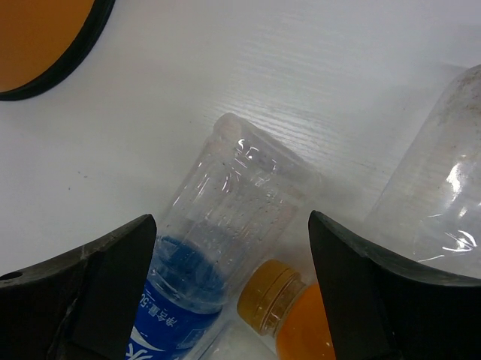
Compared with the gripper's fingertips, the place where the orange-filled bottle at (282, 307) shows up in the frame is lower.
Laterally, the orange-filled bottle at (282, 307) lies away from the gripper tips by 2.6 centimetres to the right.
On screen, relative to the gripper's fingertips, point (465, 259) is lower.
